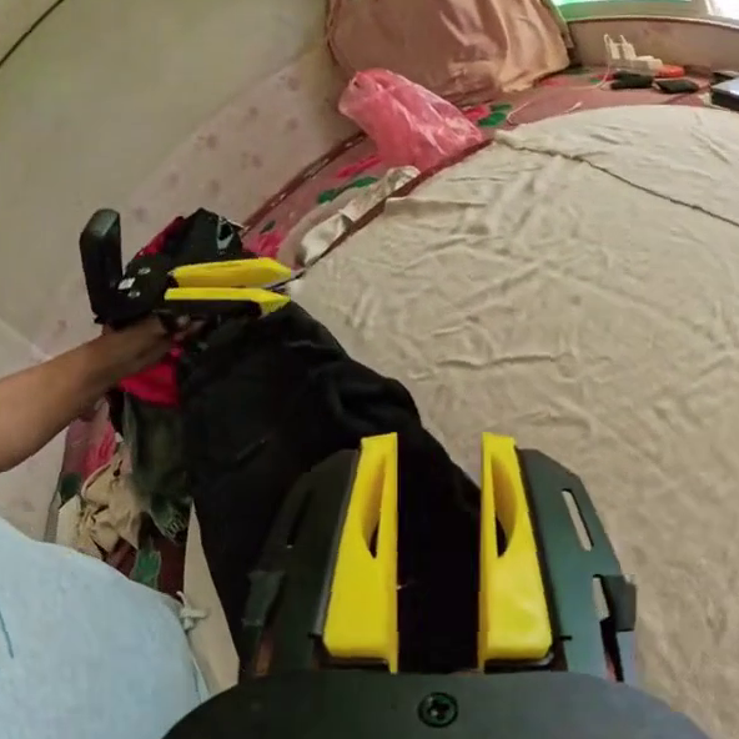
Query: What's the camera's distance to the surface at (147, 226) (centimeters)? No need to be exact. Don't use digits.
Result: Two hundred thirty-three centimetres
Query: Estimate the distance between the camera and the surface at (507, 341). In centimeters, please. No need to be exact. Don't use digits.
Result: Thirty-nine centimetres
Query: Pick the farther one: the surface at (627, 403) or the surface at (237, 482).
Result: The surface at (237, 482)
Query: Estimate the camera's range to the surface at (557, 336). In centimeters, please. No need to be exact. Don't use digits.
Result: Thirty-five centimetres
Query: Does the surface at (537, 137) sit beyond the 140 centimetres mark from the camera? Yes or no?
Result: No
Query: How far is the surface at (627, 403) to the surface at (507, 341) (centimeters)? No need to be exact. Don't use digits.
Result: Sixteen centimetres
